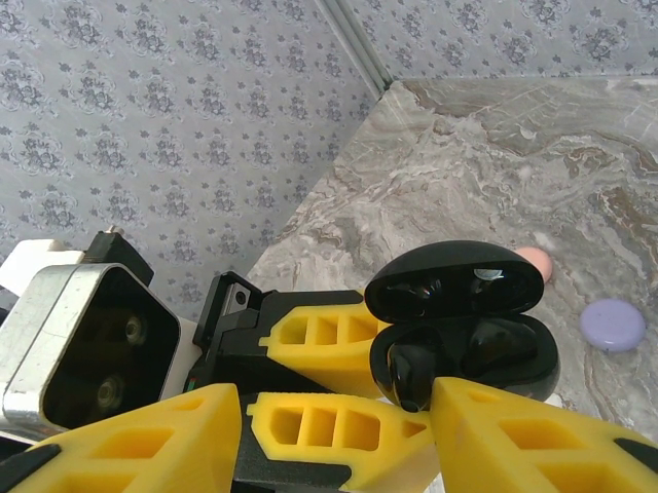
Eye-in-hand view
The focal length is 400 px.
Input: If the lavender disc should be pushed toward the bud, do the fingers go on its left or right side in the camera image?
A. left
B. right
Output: B
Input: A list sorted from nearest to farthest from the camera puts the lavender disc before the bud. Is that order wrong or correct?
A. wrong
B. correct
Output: A
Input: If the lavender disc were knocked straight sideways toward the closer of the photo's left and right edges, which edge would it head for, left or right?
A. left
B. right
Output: B
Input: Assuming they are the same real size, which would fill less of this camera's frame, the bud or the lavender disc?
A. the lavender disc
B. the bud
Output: A
